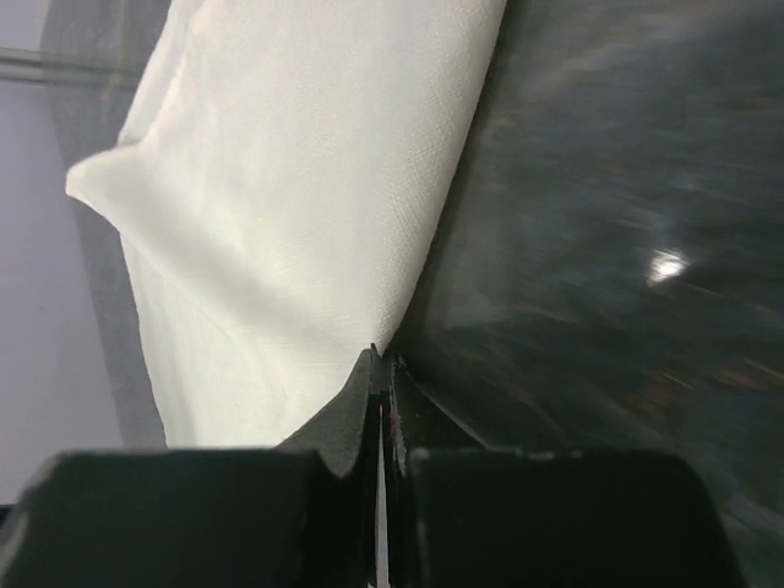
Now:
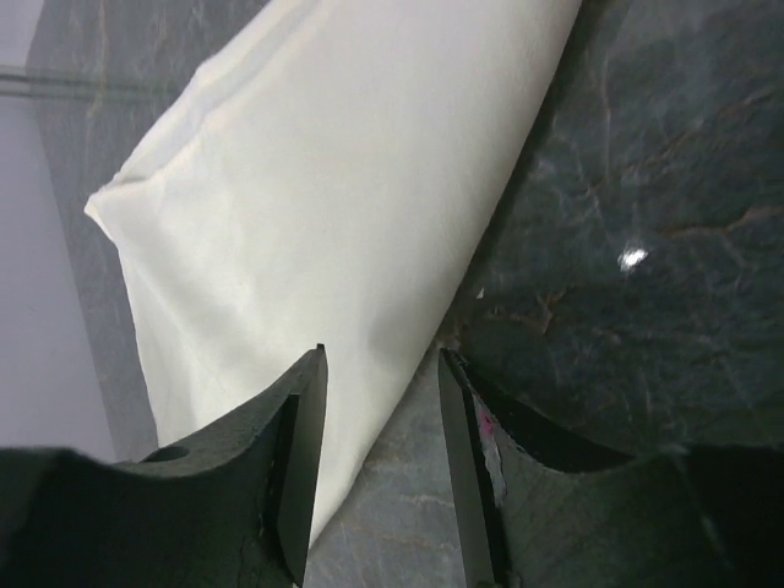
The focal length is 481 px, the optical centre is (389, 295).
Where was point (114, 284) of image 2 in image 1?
[129, 288]
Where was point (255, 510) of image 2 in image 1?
on the gripper
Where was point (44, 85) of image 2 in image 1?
[58, 68]
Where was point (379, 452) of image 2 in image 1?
hidden
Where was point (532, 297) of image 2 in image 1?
moved
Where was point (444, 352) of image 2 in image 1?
on the gripper
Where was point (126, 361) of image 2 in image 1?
[141, 374]
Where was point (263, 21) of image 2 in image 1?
out of view
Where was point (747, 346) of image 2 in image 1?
moved
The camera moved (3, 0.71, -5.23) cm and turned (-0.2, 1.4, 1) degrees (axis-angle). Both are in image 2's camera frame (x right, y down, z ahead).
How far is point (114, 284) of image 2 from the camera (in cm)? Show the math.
Same point in image 1: (129, 288)
Lens distortion: small
Without the rotation = (129, 288) rotated by (0.2, -1.4, -1) degrees = (113, 291)
Disparity in y = 291 - 284 = 7 px, too small to triangulate
Estimated depth ~ 44.9 cm
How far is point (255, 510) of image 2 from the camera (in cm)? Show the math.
Same point in image 1: it moves with the camera, so can't triangulate
Estimated depth ~ 7.0 cm
